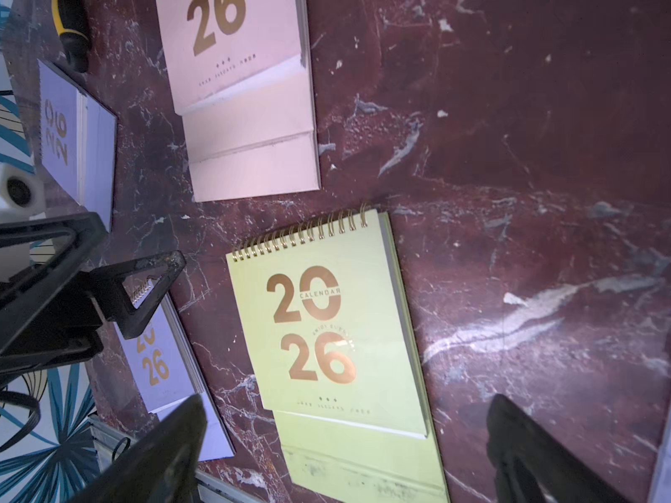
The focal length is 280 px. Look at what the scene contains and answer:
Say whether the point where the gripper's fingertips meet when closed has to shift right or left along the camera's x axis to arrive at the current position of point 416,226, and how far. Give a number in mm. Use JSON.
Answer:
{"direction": "right", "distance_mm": 46}

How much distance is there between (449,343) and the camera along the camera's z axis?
6.70 inches

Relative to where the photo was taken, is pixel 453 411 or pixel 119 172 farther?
pixel 119 172

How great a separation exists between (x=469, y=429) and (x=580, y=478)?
5.03 inches

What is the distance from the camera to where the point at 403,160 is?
0.17 m

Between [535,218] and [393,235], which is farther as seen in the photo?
[393,235]

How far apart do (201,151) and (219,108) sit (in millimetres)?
44

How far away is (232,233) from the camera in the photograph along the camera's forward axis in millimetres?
269

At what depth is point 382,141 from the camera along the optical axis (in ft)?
0.57

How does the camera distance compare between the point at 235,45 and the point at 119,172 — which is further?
the point at 119,172

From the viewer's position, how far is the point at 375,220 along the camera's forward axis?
0.17 meters

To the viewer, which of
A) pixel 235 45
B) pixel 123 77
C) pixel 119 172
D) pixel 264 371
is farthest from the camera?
pixel 119 172

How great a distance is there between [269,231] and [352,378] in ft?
0.42

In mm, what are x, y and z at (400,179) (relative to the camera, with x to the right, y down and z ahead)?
(40, -41, 171)

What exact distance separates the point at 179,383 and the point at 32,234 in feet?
0.80

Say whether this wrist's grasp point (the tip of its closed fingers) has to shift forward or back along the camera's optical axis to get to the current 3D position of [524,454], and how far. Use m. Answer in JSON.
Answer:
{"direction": "back", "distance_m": 0.021}

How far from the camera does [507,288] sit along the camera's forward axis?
5.86 inches

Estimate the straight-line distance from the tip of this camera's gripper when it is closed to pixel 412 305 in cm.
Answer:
9.7

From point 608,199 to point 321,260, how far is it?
15.3cm

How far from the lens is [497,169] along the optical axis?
14.3 centimetres

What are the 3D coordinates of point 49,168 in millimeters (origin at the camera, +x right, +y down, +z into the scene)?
(-455, -123, 463)

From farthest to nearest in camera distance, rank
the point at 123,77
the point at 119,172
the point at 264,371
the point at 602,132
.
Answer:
the point at 119,172
the point at 123,77
the point at 264,371
the point at 602,132

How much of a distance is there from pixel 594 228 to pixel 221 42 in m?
0.27

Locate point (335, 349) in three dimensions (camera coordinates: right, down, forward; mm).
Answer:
(0, 64, 199)

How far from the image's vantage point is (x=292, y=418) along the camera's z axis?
0.25 m

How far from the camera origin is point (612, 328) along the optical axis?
0.419ft

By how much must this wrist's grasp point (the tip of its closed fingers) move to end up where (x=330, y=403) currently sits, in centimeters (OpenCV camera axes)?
(-0.7, 5.6, 11.6)
